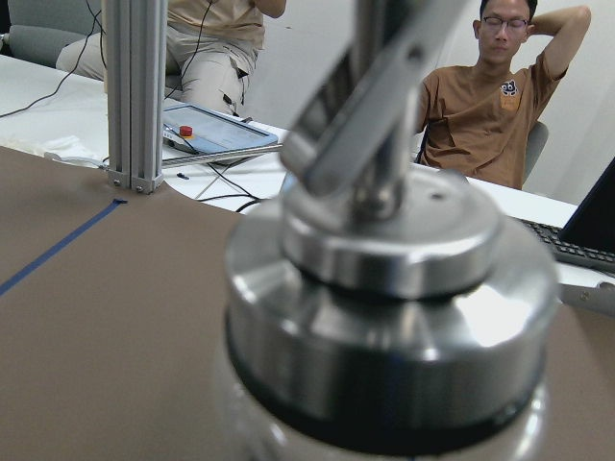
Identify whichever of point 309,286 and the aluminium post at 135,95 lies farther from the camera.
The aluminium post at 135,95 is the farther one.
Along the viewing direction, how far away is point 48,415, in mm?
323 millimeters from the camera.
Distance of point 313,114 from the lens, in mm?
I'd say 168 millimeters.
